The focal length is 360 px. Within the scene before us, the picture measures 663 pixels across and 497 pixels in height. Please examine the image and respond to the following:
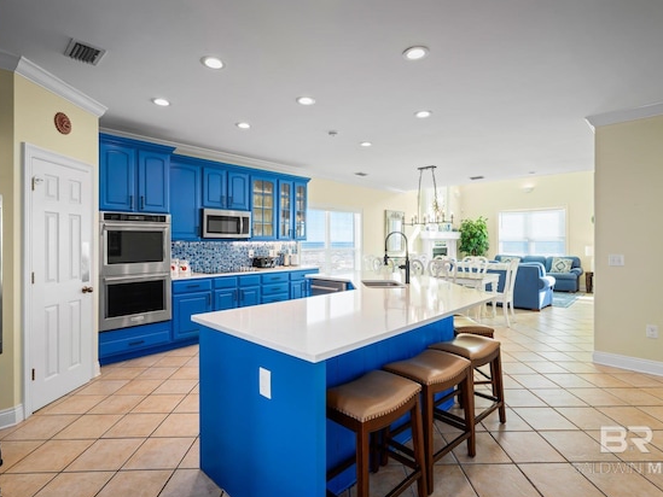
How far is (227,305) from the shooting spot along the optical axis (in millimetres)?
4583

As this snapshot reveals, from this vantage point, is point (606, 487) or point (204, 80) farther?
point (204, 80)

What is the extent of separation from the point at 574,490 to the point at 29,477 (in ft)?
9.33

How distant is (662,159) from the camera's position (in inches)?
130

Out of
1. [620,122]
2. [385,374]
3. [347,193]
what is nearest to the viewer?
[385,374]

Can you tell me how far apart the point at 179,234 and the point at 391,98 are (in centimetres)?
294

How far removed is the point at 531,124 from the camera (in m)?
3.75

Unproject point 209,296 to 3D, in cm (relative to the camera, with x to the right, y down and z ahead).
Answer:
(-148, 58, 442)

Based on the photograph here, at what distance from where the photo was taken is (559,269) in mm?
8992

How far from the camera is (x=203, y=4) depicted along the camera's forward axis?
1.86 m

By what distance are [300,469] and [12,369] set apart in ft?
7.76

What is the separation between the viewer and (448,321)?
2720 mm

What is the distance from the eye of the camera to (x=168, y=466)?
6.73 ft

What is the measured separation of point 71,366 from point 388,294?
2.69m

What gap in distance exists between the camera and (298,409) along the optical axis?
1431 mm

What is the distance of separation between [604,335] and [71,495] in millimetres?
4451

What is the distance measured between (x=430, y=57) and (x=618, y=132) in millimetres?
2412

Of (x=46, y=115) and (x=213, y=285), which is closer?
(x=46, y=115)

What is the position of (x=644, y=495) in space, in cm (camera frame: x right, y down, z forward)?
(154, 122, 178)

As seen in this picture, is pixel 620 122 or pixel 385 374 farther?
pixel 620 122

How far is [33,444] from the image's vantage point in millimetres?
2278

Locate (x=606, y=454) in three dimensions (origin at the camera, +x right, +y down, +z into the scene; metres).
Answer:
(1.63, 1.22, 2.13)

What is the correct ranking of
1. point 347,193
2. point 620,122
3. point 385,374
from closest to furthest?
point 385,374 → point 620,122 → point 347,193
